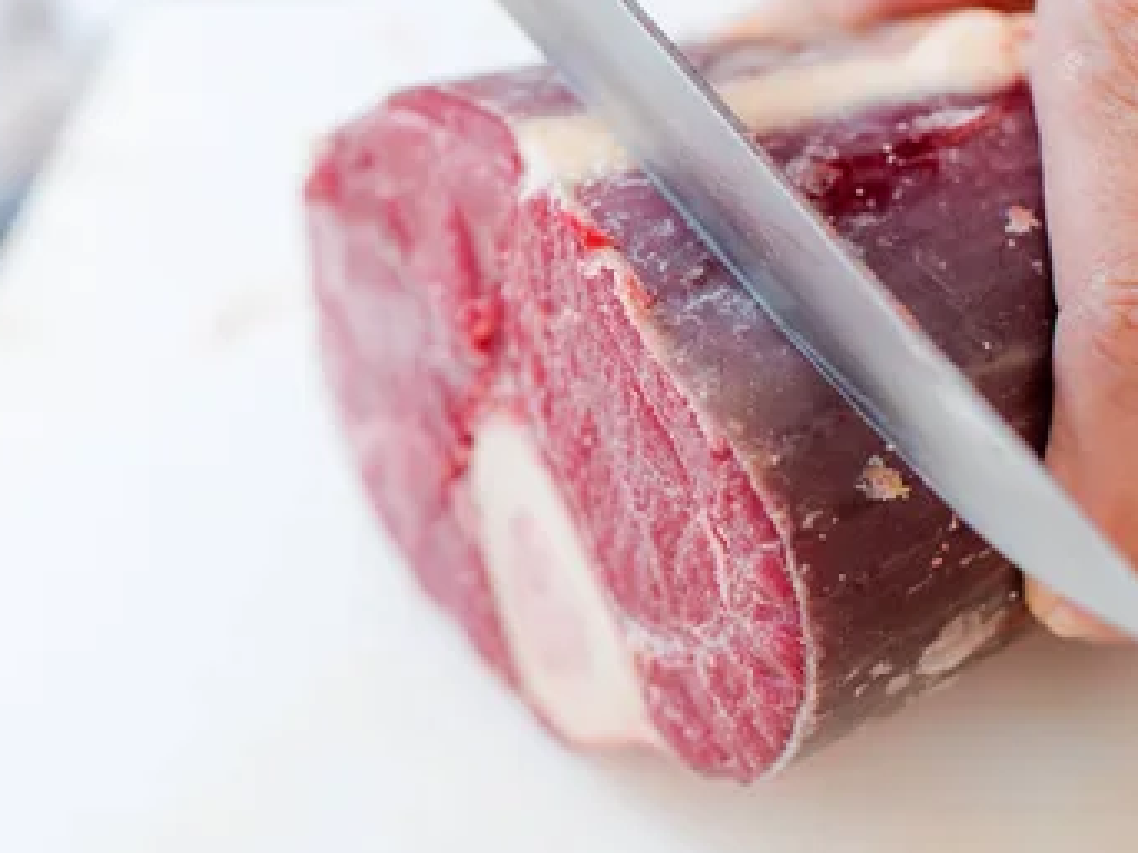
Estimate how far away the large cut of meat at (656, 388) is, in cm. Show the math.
Endpoints: (704, 45), (704, 774)
Actual size ≈ 13.2 cm
Size in the image = 774 - 45 = 729 px
Focal length ≈ 2650 px
Depth = focal length × actual size / size in the image = 2650 × 13.2 / 729 = 48.0 cm
